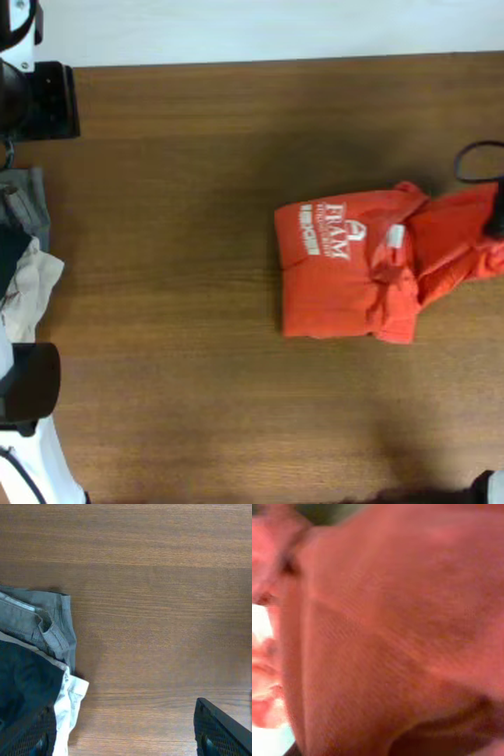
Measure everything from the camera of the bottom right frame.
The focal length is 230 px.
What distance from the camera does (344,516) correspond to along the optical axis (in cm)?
21.0

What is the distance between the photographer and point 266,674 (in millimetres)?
225

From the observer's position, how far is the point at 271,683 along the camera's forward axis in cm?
22.9

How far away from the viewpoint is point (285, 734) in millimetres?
298
